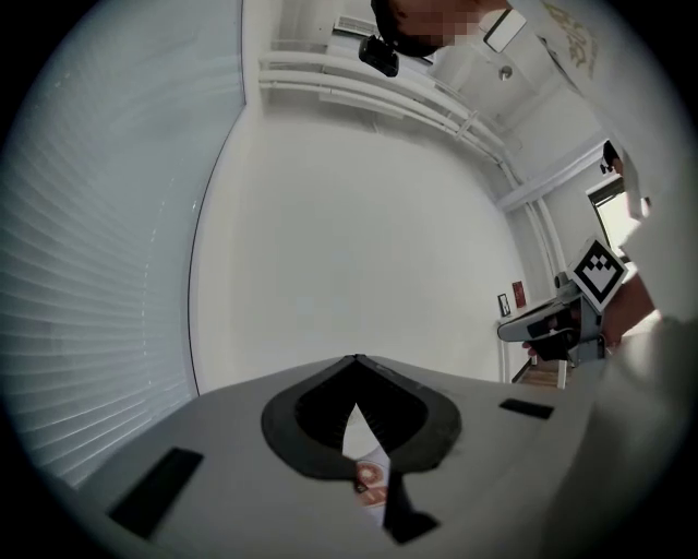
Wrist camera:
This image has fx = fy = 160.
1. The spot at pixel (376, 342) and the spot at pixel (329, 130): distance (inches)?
62 in
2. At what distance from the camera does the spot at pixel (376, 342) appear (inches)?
32 in
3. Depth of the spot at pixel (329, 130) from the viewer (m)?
1.06 m
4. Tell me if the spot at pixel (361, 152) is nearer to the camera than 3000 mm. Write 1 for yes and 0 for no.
1
